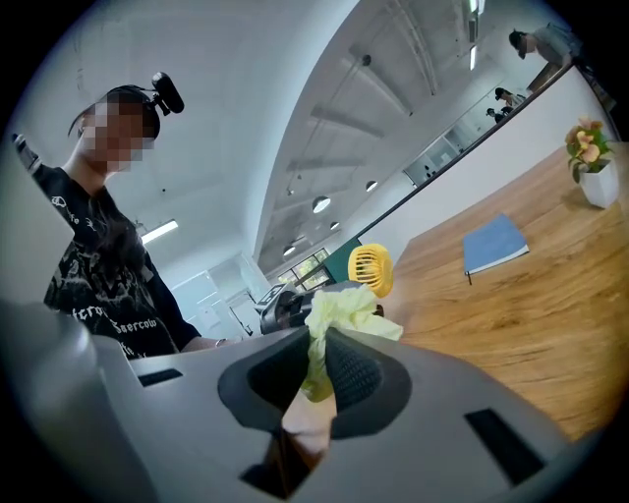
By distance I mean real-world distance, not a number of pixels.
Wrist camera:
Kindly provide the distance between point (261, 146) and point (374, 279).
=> 82.4 inches
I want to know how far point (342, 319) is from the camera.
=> 4.4 inches
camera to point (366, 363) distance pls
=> 2.4 inches
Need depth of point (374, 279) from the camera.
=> 7.0 inches
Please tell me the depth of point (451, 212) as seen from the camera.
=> 23.8 inches
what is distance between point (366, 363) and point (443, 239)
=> 25.9 inches
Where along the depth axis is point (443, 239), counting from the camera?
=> 19.3 inches
